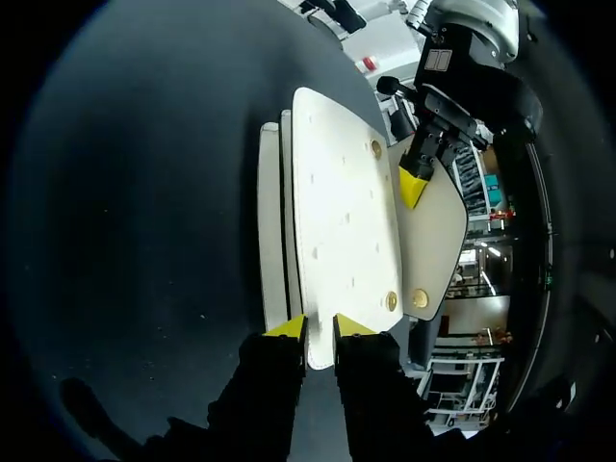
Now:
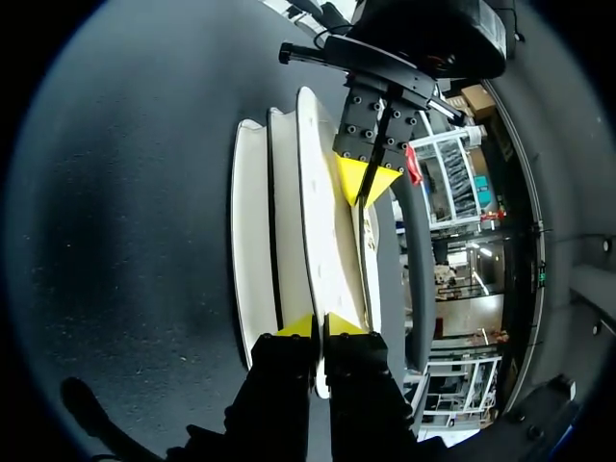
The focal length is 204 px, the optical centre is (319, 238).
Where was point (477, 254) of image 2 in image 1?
[486, 253]
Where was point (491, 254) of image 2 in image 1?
[499, 254]
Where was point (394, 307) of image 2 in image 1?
hidden
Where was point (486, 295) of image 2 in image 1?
[493, 295]
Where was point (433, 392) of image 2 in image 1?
[435, 389]
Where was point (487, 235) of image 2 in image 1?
[496, 234]
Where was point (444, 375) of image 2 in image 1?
[447, 373]
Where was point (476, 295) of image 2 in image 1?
[483, 295]
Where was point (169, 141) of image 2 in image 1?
[199, 130]
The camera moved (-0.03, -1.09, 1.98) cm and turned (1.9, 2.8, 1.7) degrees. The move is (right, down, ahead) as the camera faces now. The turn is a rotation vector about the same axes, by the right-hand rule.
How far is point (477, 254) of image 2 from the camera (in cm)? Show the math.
Same point in image 1: (486, 253)
Lens distortion: too large to triangulate
Depth by eye ≈ 376.6 cm
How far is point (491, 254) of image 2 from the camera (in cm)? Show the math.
Same point in image 1: (499, 254)
Lens distortion: too large to triangulate
Depth by eye ≈ 350.9 cm
